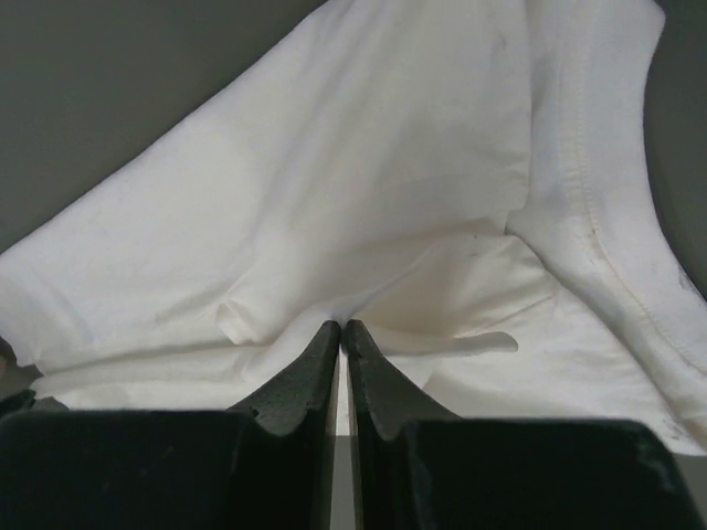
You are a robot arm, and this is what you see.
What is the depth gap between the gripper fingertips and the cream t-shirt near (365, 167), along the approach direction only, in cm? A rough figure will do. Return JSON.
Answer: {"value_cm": 9}
